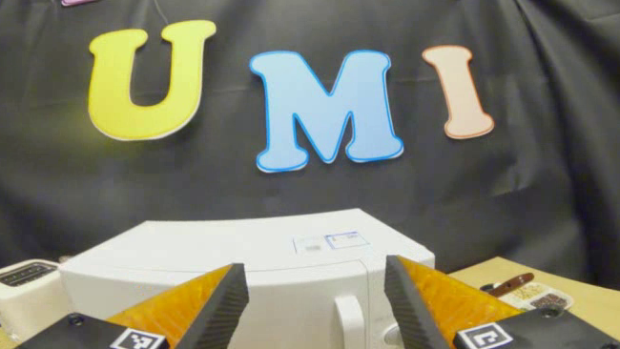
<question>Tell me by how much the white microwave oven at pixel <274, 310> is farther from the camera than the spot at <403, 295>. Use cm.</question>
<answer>~16.3cm</answer>
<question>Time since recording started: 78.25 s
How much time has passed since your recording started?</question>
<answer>78.25 s</answer>
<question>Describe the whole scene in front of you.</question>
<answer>A white appliance that looks like a microwave stands in front of a dark fabric backdrop with the cutout letters U, M and I on it. My two gripper fingers, with orange inner parts and black-and-white square markers, reach in from the bottom corners. Parts of other items and a light wooden surface show at the sides.</answer>
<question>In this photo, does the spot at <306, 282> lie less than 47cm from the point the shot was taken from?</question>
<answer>Yes</answer>
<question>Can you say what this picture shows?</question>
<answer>It shows my gripper facing a white, boxy appliance with a handle, with colourful letters on a dark backdrop behind it.</answer>
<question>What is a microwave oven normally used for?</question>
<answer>Heating food and drinks</answer>
